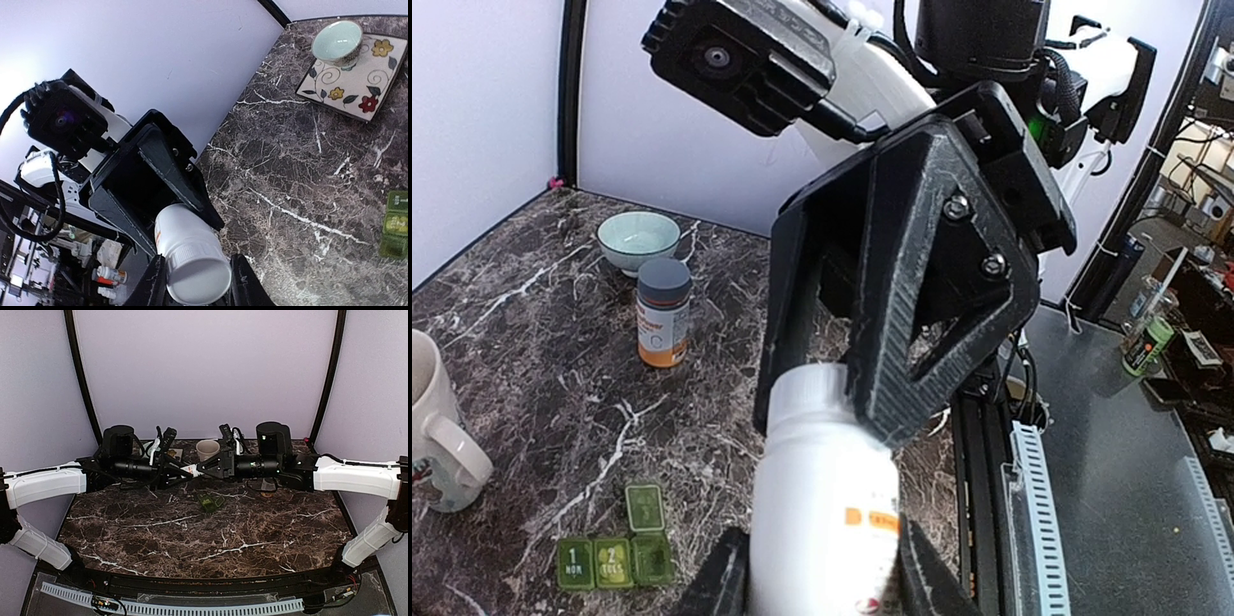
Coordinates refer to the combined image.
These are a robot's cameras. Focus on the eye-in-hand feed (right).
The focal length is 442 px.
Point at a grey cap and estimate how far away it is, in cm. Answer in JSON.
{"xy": [664, 276], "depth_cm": 39.7}
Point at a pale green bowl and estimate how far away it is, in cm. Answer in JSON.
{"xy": [638, 240], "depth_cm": 57.2}
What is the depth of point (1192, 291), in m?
2.38
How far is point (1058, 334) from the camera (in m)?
0.69
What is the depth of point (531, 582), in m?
0.24
